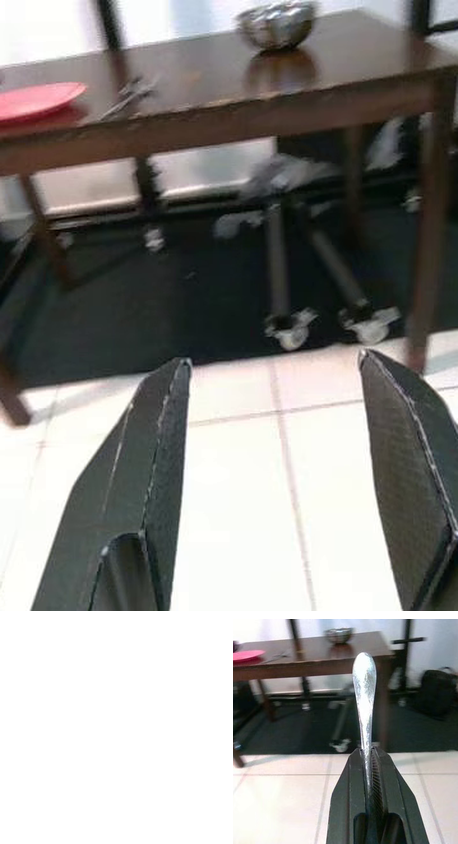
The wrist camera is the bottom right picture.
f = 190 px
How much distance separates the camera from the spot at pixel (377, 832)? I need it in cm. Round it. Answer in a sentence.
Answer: In camera coordinates, the spot at pixel (377, 832) has a depth of 7 cm.
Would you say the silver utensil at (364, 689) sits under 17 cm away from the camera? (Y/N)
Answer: Y
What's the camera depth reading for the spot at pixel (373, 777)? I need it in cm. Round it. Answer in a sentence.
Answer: The range from the camera to the spot at pixel (373, 777) is 9 cm.
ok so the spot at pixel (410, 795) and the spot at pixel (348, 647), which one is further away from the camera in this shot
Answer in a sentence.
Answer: Between the spot at pixel (410, 795) and the spot at pixel (348, 647), the one lying at greater depth is the spot at pixel (348, 647).
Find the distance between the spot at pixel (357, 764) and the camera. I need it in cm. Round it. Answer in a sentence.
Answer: The scene depth at the spot at pixel (357, 764) is 9 cm.
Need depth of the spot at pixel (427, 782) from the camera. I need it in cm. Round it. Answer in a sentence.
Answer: The distance from the camera to the spot at pixel (427, 782) comes out to 97 cm.
